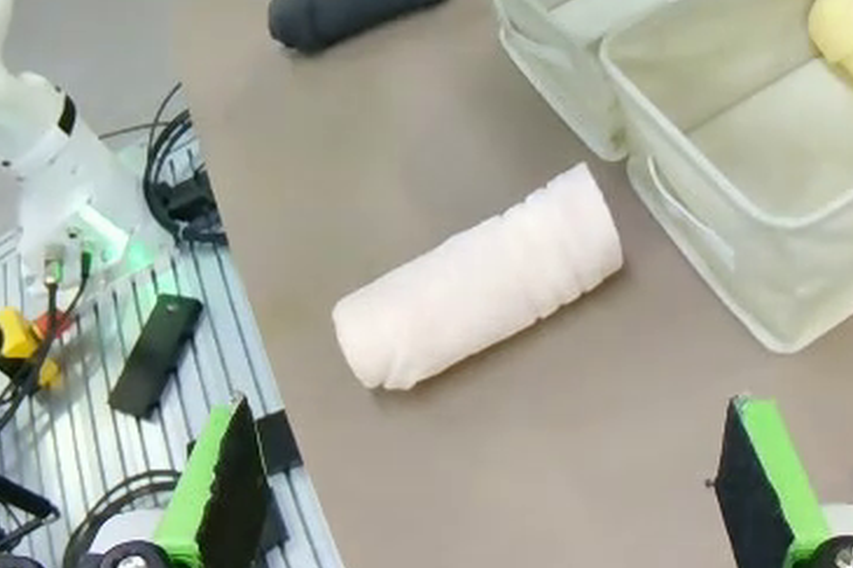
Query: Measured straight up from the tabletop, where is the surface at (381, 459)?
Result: Its height is 0.000 metres.
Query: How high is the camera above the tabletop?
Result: It's 0.548 metres up.
